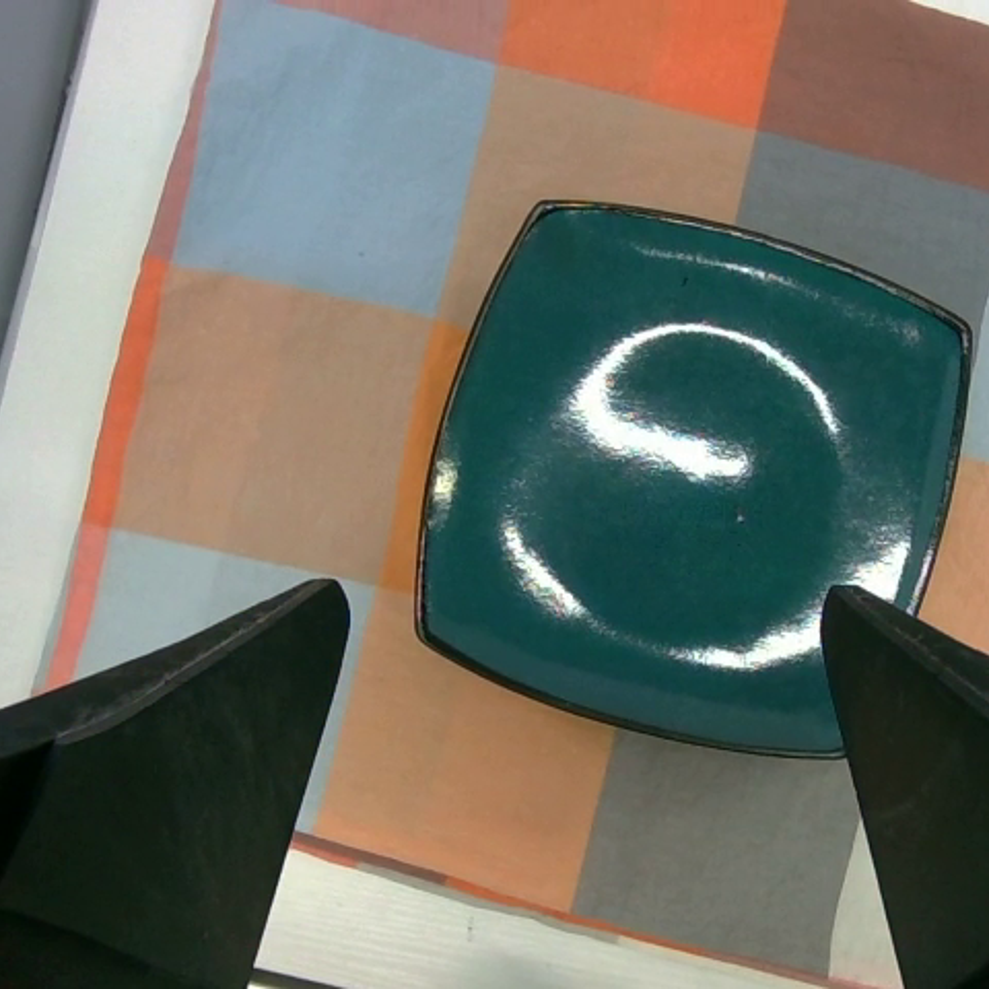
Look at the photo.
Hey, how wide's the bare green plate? Approx. 186 mm
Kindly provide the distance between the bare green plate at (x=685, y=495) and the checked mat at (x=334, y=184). Approx. 178 mm
